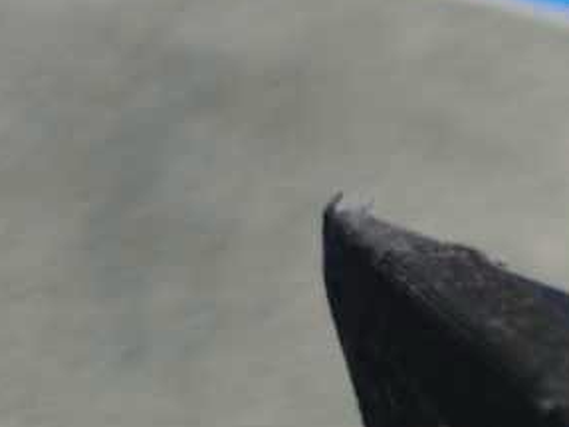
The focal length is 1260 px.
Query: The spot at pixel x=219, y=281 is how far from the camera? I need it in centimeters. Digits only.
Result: 39.6
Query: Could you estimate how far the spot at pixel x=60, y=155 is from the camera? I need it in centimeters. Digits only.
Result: 41.5
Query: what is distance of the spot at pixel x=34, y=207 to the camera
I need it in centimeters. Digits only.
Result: 40.4
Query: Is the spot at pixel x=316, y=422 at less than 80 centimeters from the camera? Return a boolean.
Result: true
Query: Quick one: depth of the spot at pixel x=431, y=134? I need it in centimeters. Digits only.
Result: 42.5
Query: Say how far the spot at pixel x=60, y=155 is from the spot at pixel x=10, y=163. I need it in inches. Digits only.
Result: 0.7
